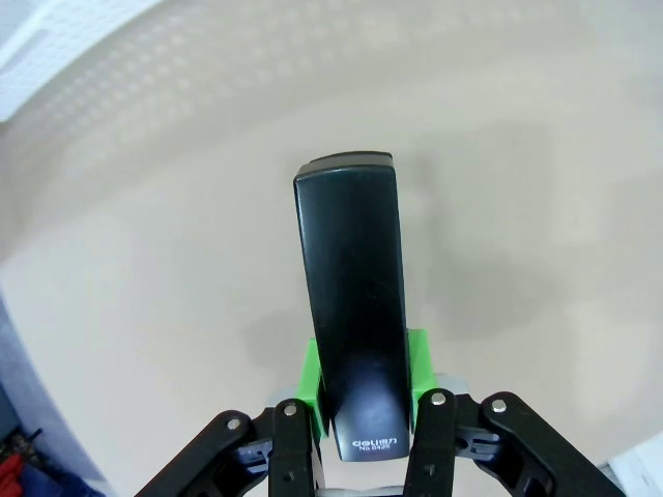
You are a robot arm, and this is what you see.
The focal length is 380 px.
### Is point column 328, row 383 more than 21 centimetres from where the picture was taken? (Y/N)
N

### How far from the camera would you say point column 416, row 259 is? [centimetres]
21

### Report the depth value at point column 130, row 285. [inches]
9

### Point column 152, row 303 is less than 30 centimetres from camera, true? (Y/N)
Y

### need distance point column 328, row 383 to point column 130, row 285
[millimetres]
180

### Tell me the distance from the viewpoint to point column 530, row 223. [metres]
0.19

